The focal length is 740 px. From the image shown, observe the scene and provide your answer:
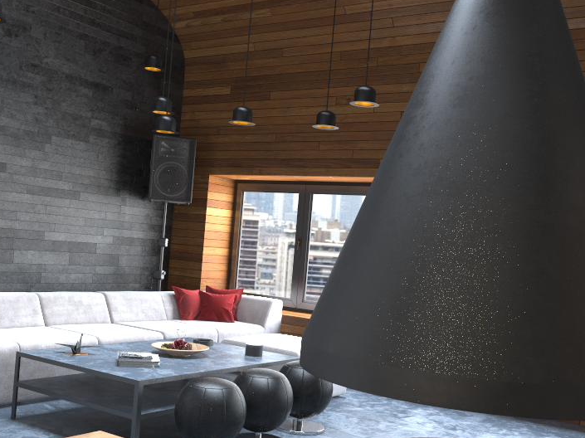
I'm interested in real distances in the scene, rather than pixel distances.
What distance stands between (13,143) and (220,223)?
8.11 feet

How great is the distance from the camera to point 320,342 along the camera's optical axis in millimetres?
2227

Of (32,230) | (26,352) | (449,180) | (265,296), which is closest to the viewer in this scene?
(449,180)

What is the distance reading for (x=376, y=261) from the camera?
85.6 inches

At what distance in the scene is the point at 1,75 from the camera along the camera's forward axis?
6.67 m

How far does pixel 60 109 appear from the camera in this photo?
23.6 feet

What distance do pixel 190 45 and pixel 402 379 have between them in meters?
7.05

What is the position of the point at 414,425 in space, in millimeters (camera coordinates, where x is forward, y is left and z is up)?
(5338, -897, -1516)

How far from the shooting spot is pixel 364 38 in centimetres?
718

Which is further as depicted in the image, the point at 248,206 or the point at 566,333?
the point at 248,206

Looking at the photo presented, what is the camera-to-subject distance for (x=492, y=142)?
6.99ft

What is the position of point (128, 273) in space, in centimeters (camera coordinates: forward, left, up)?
(798, 178, -59)

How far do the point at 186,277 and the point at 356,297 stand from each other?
6307 millimetres

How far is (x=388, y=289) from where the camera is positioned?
2.09 meters

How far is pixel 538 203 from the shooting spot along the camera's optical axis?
205cm

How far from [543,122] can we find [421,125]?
1.20 feet

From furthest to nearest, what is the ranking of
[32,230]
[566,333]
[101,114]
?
[101,114] > [32,230] > [566,333]

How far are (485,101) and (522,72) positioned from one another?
15 centimetres

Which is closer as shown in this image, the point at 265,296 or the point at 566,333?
the point at 566,333

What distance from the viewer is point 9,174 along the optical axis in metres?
6.77

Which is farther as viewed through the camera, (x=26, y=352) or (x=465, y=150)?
(x=26, y=352)

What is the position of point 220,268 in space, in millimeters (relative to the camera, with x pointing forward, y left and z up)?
(8441, 827, -568)

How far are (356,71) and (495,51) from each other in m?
5.07
